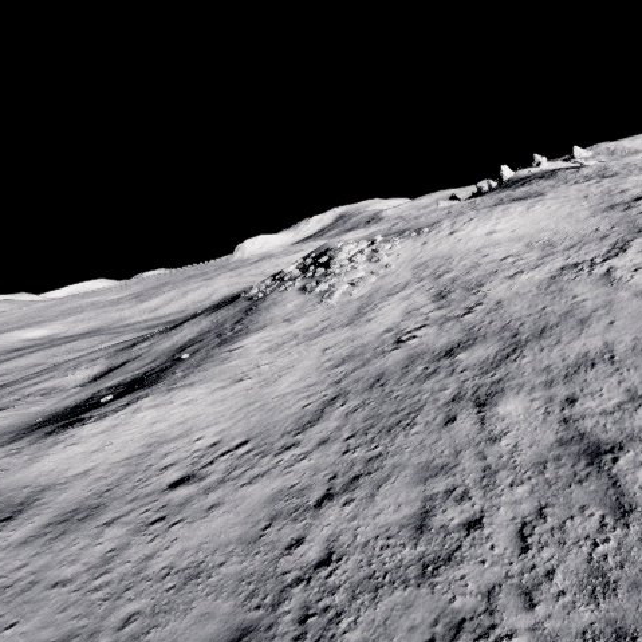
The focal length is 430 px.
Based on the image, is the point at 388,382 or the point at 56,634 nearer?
the point at 56,634

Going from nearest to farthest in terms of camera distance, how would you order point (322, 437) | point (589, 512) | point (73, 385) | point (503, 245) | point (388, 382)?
point (589, 512) < point (322, 437) < point (388, 382) < point (503, 245) < point (73, 385)

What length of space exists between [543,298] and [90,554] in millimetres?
19412

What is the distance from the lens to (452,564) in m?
8.55

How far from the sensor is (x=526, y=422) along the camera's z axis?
12.0 meters

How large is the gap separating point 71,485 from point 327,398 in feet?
33.0

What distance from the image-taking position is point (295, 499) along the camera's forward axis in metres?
11.8

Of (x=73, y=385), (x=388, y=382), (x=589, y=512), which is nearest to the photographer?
(x=589, y=512)

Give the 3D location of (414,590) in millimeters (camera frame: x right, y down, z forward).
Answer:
(1814, 5200, 8215)

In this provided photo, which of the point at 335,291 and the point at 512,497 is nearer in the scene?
the point at 512,497

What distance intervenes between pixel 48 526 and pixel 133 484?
8.63 feet

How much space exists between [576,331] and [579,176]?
4307 centimetres

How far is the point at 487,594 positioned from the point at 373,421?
6.93 meters

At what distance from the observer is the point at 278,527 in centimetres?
1098

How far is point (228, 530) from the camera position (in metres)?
11.4

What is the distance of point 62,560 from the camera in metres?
11.9

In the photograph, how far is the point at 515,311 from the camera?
18.8 m

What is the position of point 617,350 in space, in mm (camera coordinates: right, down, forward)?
(9629, 972, 13813)

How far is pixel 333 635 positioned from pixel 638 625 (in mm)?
4967

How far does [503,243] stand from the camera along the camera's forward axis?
27519 mm

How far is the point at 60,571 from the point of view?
11.5m

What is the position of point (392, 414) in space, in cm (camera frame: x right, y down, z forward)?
(240, 318, 1440)

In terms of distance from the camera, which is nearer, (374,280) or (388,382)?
(388,382)
